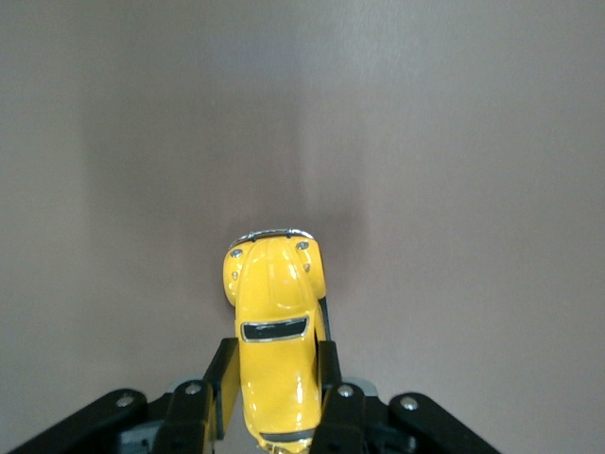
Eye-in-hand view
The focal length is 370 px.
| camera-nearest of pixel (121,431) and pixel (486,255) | Pixel (121,431) |
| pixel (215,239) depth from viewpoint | 18.6 cm |
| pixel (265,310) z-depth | 14.9 cm |
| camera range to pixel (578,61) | 18.0 cm |
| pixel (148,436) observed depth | 10.4 cm |
